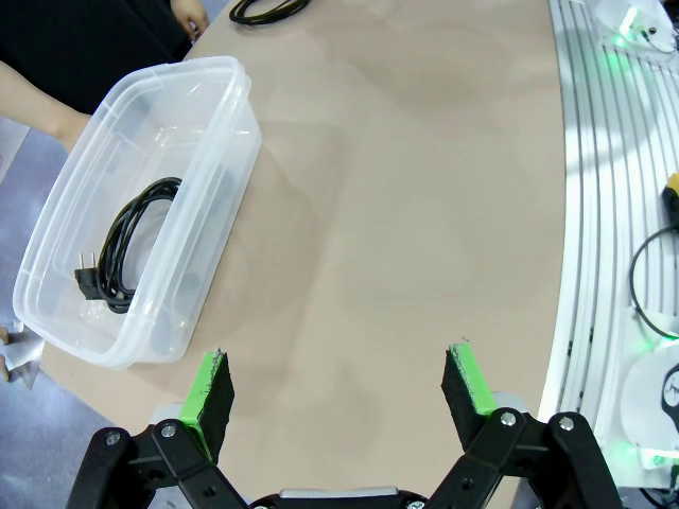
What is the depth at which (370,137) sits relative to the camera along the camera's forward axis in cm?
42.5

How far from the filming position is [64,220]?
372 millimetres

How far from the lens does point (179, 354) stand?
362mm

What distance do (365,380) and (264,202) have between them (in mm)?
222

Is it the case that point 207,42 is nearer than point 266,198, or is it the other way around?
point 266,198

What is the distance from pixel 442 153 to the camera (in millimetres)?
399

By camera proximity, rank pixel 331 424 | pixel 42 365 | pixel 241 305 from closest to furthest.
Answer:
pixel 331 424 → pixel 241 305 → pixel 42 365

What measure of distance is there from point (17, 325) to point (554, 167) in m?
2.476

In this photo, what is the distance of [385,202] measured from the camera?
39.1 cm

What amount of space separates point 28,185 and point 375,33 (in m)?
2.724

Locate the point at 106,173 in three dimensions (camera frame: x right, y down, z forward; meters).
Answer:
(-0.295, -0.112, 0.419)

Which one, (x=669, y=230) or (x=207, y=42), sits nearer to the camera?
(x=669, y=230)

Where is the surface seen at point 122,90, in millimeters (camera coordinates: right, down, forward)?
(-276, -219, 404)

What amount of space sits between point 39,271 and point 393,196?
40.7cm

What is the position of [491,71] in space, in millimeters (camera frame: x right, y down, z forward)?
(199, -247, 431)

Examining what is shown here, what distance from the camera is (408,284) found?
1.167 ft

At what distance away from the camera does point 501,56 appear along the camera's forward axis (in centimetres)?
43.7

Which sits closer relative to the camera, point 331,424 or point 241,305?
point 331,424

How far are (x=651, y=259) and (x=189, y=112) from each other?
68.7 cm

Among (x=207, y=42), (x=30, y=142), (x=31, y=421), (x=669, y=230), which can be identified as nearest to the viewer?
(x=669, y=230)

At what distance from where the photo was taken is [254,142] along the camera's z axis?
0.422 metres

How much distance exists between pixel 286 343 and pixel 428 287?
14.3 cm

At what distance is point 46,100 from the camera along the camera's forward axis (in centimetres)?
51.5
